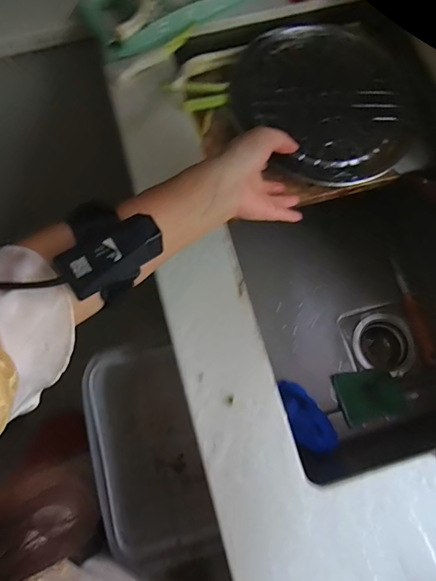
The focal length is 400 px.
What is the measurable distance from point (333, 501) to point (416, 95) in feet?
1.851

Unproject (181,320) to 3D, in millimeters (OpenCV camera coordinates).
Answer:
(-41, 34, 443)

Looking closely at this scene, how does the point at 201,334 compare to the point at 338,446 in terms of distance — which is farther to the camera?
the point at 338,446

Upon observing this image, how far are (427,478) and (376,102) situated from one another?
500 millimetres

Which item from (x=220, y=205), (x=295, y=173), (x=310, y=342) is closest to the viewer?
(x=220, y=205)

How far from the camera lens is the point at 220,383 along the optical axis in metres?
0.428

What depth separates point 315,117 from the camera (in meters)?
0.572

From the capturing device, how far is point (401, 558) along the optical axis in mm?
382

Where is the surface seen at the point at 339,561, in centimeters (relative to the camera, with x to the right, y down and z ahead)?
(11.5, 25.6, 37.9)

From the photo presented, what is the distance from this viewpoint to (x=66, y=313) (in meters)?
0.292

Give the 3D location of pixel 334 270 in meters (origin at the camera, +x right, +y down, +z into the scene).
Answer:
(0.205, -0.035, 0.703)

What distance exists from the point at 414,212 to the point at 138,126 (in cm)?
47.5

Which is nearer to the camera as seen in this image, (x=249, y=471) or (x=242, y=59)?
(x=249, y=471)

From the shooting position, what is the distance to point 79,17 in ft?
1.862

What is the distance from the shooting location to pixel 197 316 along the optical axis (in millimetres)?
447

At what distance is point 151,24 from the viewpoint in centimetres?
53.9

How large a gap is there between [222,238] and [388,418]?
39.2 cm

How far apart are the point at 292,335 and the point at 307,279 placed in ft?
0.339

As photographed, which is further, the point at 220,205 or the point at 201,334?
the point at 201,334

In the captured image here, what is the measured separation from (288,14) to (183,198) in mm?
442

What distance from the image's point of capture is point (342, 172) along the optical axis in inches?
21.91

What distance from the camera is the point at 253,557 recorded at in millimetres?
381

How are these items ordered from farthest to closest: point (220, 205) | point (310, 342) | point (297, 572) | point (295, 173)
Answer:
point (310, 342) → point (295, 173) → point (297, 572) → point (220, 205)
